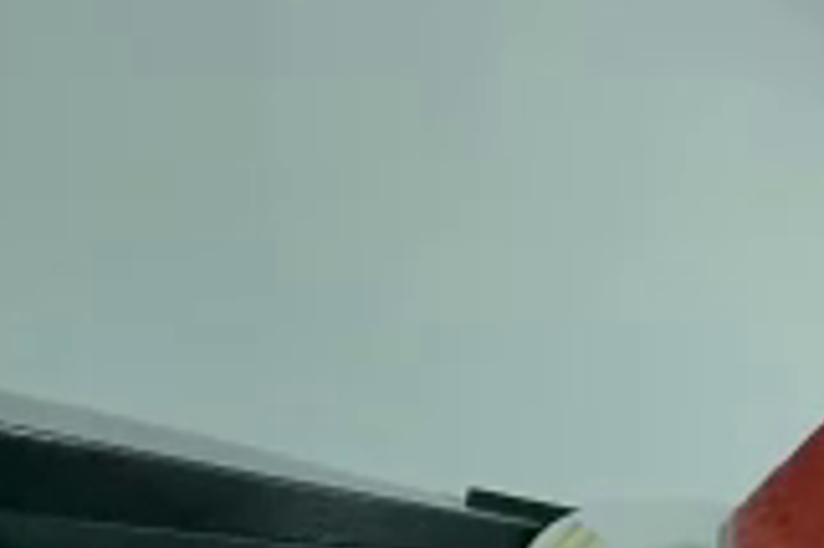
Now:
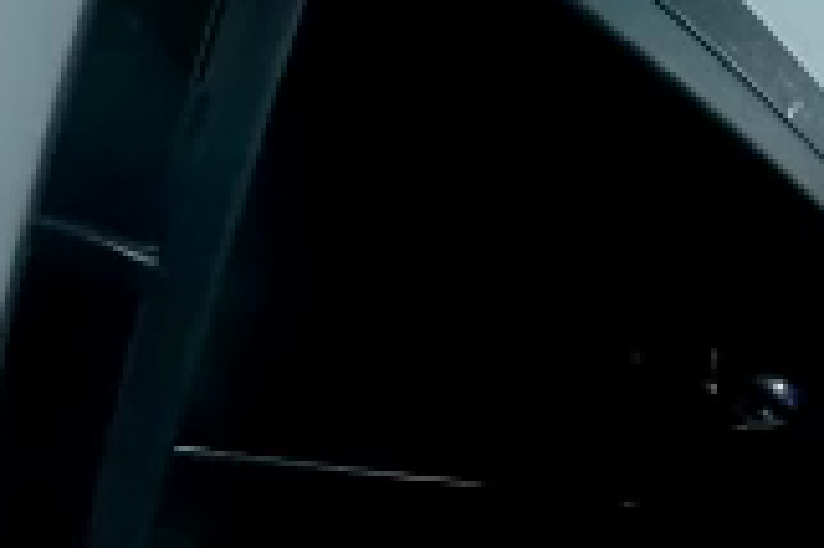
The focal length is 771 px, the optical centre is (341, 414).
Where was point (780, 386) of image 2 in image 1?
out of view
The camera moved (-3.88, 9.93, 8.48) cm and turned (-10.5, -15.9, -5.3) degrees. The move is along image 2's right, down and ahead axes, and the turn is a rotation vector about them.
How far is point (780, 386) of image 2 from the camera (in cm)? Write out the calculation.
In image 1: out of view, so can't triangulate
Depth by eye ≈ 34.2 cm
